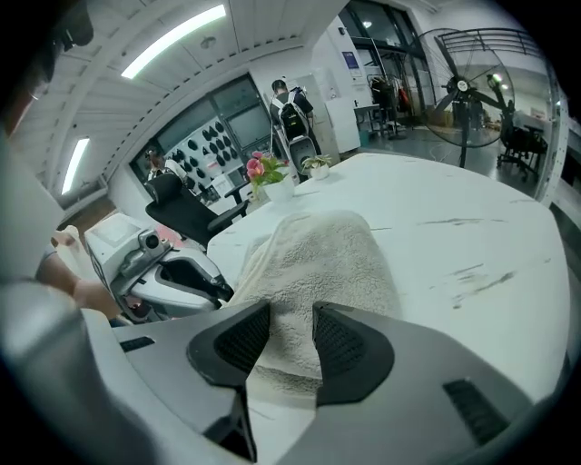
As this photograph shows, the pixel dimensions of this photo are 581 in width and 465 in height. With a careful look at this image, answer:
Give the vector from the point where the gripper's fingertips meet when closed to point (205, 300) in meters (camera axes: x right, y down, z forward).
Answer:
(-0.074, 0.009, 0.005)

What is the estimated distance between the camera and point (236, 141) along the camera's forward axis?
8.315 feet

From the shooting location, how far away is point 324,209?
0.971 ft

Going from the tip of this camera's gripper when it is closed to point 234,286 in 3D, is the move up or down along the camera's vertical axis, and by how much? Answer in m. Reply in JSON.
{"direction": "down", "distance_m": 0.038}

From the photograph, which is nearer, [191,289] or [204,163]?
[191,289]

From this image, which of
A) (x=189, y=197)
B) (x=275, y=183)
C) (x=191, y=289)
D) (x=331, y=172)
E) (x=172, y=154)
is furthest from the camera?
(x=172, y=154)

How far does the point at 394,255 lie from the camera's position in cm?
15.7

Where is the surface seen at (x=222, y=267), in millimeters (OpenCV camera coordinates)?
(-151, 71, 281)

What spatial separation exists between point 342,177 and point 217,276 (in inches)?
16.14

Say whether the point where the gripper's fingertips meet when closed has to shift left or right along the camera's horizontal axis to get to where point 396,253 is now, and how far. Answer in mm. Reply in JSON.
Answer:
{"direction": "right", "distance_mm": 148}

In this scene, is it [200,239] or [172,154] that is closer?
[200,239]

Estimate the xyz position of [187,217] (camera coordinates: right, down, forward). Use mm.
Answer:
(-683, -117, 774)

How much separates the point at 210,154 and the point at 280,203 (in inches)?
109.68

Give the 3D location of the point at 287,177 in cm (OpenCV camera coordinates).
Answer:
(-1.1, -16.0, 36.2)

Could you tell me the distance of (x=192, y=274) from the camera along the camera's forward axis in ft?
0.507

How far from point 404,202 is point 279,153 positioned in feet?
10.432

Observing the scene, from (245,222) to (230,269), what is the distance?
0.561 feet

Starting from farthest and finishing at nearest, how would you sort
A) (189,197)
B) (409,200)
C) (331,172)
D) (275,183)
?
(189,197), (331,172), (275,183), (409,200)

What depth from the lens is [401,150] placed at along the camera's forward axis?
1.584 metres

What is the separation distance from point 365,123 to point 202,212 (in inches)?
143.24

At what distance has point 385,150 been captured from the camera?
5.901ft

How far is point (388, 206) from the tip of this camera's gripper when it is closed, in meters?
0.251

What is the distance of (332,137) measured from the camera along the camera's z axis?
2198 millimetres

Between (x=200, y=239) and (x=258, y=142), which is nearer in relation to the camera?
(x=200, y=239)

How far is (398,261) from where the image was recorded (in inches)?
5.87

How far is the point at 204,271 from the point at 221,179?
109.71 inches

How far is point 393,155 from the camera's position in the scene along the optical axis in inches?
15.40
